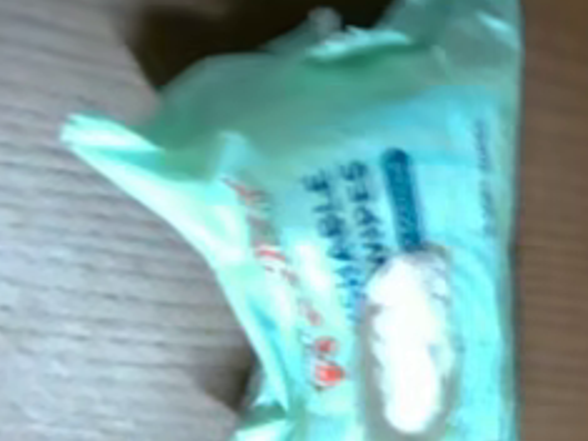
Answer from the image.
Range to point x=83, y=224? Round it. 0.16 meters.
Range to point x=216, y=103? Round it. 0.13 meters.
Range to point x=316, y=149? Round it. 0.12 meters.
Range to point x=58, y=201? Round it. 0.16 meters.
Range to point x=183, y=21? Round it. 0.15 meters.
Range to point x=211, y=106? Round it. 0.13 meters.
